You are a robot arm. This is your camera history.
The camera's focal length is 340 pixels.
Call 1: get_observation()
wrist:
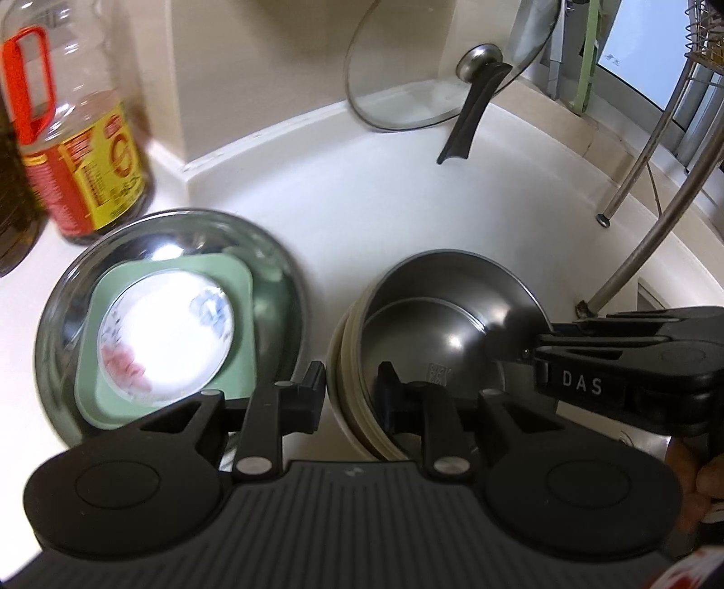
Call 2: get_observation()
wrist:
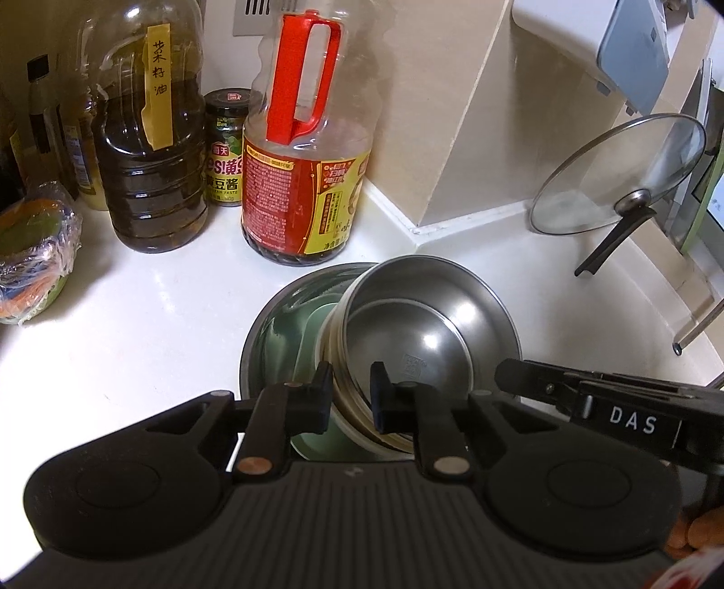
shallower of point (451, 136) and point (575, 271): point (451, 136)
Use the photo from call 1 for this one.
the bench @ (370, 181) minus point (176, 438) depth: 0.312 m
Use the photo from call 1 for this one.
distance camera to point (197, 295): 0.234 m
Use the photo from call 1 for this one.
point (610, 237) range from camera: 0.413 m
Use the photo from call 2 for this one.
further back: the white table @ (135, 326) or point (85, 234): point (85, 234)
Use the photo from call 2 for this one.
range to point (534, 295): 0.388 m
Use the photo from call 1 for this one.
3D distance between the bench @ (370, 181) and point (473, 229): 0.130 m
